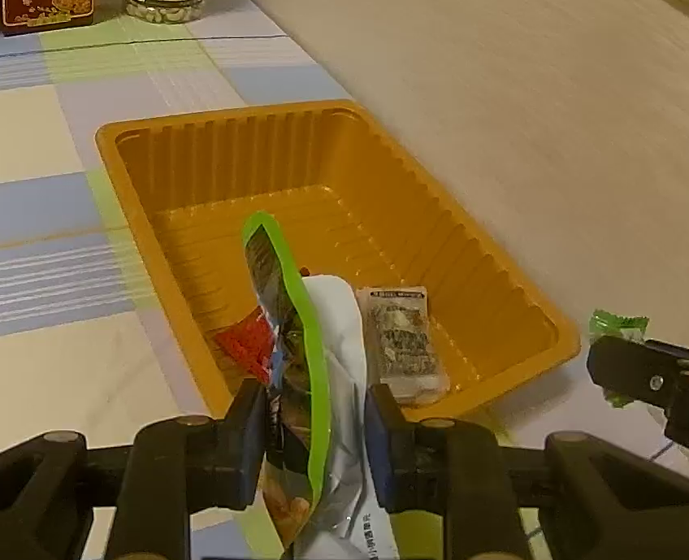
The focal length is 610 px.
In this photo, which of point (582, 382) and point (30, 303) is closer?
point (30, 303)

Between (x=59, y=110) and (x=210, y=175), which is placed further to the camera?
(x=59, y=110)

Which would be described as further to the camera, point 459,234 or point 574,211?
point 574,211

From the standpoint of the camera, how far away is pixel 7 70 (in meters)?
0.512

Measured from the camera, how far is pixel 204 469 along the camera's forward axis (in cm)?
9.5

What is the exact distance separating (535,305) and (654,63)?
180mm

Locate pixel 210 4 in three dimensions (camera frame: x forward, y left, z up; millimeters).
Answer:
(706, 169, 351)

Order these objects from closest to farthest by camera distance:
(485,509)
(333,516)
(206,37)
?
1. (485,509)
2. (333,516)
3. (206,37)

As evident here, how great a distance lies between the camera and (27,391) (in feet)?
0.988

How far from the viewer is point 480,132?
0.492 metres

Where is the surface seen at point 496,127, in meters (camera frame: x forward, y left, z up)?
(0.477, -0.126, 0.124)

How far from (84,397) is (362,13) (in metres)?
0.462

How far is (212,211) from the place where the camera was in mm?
438

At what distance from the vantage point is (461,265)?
400 mm

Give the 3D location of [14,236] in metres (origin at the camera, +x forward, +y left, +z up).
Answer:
(0.374, 0.228, 0.028)

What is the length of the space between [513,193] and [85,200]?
13.21 inches

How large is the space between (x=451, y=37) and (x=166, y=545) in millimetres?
500

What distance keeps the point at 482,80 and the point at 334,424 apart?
0.412 meters

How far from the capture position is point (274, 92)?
589 millimetres

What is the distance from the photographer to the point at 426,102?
53.8cm

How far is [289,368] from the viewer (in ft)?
0.452

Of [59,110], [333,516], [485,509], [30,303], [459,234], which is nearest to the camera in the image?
[485,509]

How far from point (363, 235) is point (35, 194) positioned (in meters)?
0.252
